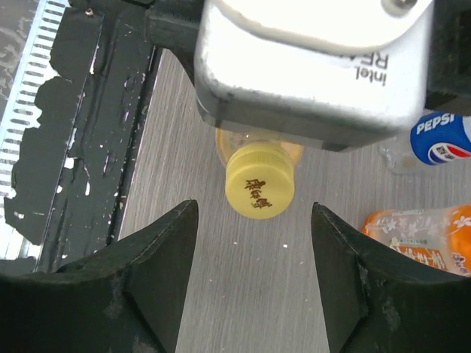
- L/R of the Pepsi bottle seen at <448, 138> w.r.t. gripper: right
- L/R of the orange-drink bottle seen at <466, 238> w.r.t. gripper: right
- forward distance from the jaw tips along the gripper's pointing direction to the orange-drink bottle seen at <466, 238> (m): 0.047
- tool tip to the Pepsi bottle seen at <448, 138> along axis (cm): 16.5
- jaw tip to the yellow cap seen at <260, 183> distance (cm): 2.0
